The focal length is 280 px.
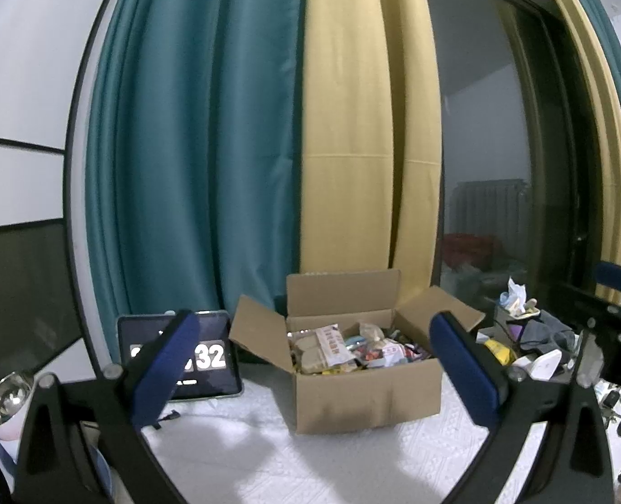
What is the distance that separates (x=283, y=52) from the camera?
50.4cm

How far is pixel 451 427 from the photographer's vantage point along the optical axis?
15.09 inches

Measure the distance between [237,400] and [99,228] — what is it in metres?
0.446

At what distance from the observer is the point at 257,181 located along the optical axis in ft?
1.782

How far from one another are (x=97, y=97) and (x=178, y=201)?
298 mm

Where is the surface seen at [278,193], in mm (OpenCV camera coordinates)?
(-71, -128, 601)

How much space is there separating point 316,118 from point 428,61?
0.293 m

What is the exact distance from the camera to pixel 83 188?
1.355 ft

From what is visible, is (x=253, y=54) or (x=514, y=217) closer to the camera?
(x=253, y=54)

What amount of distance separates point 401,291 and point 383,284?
57mm

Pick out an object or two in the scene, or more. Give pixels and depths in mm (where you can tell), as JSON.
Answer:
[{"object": "metal cup", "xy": [8, 396]}, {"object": "white tablecloth", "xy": [268, 463], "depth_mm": 337}]

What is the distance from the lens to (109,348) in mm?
484

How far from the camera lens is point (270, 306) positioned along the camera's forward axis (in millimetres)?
614

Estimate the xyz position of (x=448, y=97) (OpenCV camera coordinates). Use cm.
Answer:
(56.4, -62.4, 90.3)

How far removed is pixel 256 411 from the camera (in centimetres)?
46.5

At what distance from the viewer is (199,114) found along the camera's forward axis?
0.488 metres

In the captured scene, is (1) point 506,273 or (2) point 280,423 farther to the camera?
(1) point 506,273
